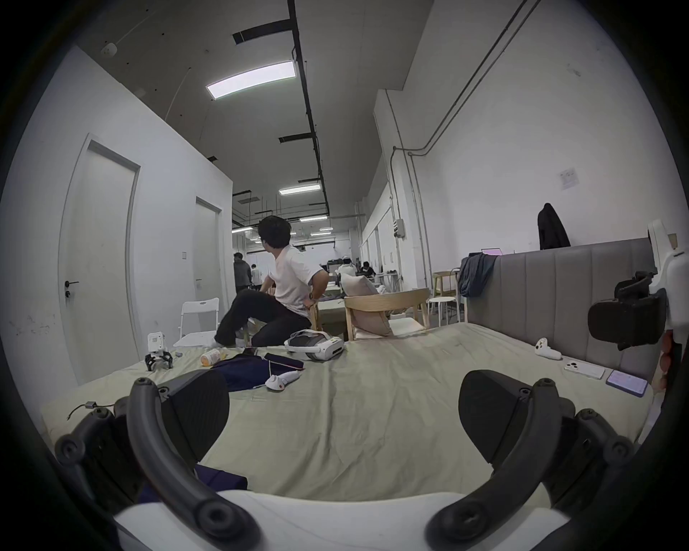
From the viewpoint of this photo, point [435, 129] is 2.99 metres away.
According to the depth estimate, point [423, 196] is 3.73 metres from the camera.
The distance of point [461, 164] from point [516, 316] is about 2.95 metres.
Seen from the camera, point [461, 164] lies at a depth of 2.60 metres.
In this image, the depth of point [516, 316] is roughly 0.68 metres.
